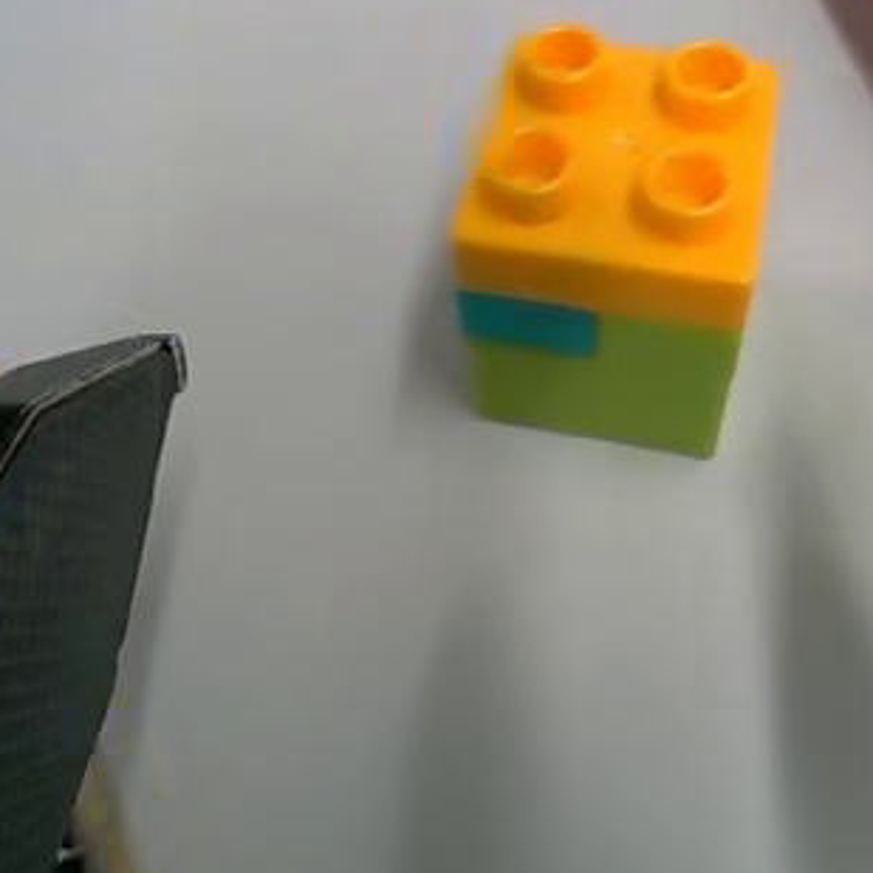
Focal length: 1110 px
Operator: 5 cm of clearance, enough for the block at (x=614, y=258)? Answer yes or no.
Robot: yes
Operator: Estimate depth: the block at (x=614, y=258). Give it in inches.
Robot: around 4 in
